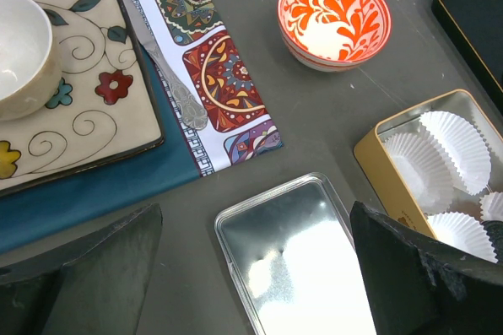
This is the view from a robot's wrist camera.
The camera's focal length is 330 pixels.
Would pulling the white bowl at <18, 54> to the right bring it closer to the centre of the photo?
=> yes
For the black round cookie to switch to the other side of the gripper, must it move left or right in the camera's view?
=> left
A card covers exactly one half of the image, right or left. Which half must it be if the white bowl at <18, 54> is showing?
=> right
